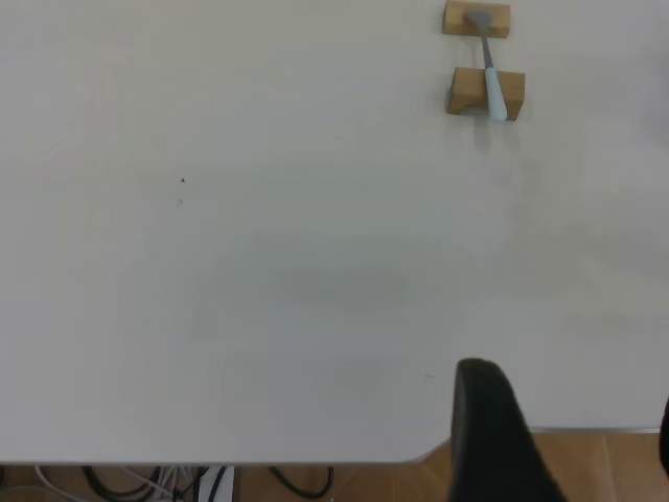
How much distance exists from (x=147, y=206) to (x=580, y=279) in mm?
357

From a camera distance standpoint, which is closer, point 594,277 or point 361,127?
point 594,277

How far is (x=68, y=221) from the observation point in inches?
21.03

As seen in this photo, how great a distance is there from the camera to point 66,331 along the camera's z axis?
19.47 inches

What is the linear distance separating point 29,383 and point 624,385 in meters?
0.437

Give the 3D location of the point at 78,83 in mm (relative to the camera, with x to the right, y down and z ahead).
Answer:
(-242, -162, 595)

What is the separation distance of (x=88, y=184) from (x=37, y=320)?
123mm

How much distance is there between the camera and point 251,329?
0.493m

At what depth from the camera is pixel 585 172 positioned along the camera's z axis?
1.800ft

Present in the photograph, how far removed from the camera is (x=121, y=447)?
1.504 feet

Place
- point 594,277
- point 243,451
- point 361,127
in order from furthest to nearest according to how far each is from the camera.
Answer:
1. point 361,127
2. point 594,277
3. point 243,451

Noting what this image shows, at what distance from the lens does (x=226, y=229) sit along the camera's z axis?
1.737 feet

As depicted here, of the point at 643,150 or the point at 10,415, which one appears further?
the point at 643,150

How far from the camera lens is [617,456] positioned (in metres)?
1.229

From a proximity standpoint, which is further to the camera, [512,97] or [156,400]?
[512,97]

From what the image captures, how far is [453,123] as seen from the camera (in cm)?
57.1

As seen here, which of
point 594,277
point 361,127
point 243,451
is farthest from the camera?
point 361,127

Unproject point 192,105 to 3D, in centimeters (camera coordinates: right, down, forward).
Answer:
(-13.5, -13.9, 58.3)

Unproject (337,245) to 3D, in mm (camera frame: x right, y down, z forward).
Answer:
(-4, -11, 522)

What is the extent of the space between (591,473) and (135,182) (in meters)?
1.040

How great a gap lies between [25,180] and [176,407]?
0.244 metres

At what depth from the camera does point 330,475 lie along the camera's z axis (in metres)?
1.194

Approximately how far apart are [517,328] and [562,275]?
0.060m
